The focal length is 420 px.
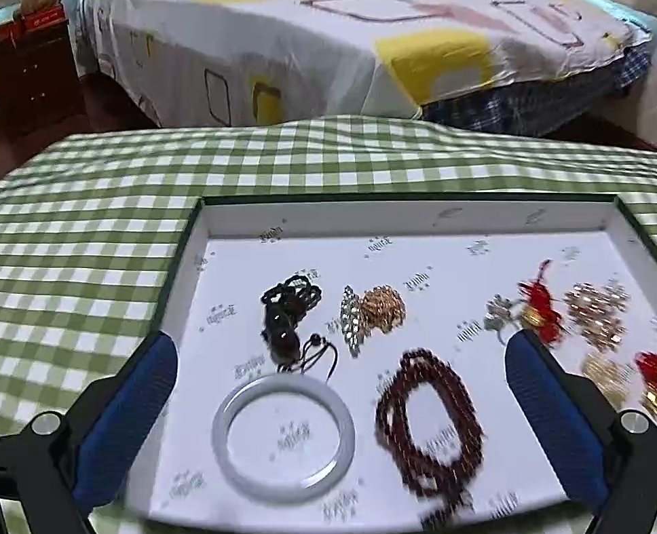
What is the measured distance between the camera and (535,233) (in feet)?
0.974

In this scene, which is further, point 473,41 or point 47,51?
point 47,51

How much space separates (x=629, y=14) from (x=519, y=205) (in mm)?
1537

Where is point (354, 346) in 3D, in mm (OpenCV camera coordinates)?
(14, 45, 232)

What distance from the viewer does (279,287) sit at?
24.6 cm

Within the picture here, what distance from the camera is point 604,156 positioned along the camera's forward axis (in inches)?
16.65

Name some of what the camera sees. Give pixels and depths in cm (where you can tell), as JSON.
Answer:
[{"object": "white bangle", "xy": [284, 438]}, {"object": "shallow white tray", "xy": [411, 218], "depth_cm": 29.0}, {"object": "black cord necklace", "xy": [290, 319]}, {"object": "gold brooch", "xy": [382, 307], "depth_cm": 25.2}, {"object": "dark nightstand", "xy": [31, 75], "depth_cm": 139.0}, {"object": "bed", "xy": [357, 48], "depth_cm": 43.8}]

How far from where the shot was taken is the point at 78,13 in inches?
60.73

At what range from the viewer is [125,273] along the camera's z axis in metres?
0.275

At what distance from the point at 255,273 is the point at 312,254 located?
0.041 m

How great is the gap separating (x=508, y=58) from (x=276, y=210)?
0.511m

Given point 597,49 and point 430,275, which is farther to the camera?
point 597,49

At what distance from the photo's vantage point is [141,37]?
3.151 ft

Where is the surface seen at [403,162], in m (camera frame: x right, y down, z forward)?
(0.066, -0.091, 0.356)

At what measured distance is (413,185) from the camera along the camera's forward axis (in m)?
0.340

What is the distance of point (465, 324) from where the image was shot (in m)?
0.242

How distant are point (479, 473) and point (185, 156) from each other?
13.76 inches

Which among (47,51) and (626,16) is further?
(47,51)
